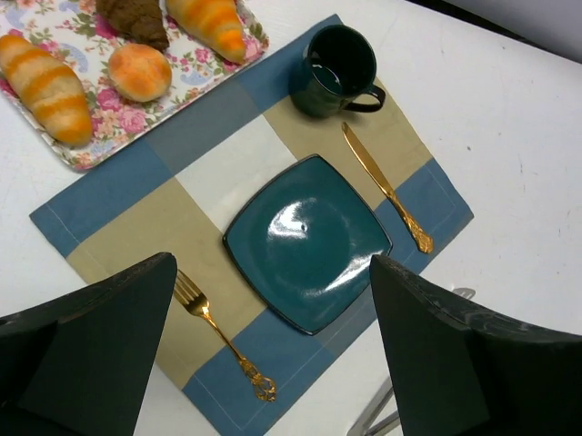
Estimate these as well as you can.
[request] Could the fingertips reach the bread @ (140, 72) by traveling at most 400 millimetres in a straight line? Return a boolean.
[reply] True
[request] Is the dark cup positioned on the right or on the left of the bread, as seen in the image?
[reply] Right
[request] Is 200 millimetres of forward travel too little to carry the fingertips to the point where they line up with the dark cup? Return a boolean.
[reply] True
